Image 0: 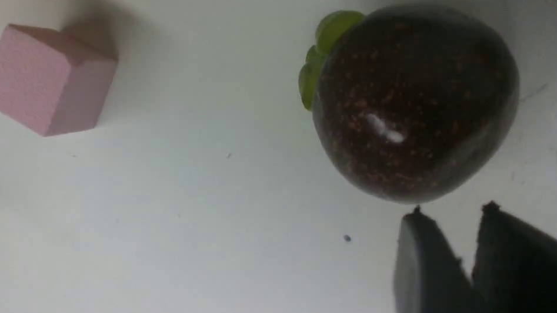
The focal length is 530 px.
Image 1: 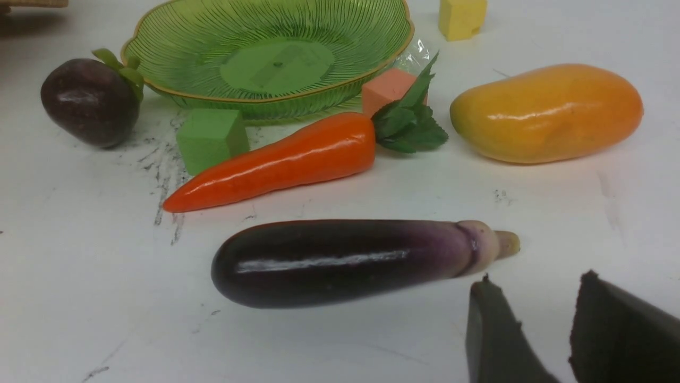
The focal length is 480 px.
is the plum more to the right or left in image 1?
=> left
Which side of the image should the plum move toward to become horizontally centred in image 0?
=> left
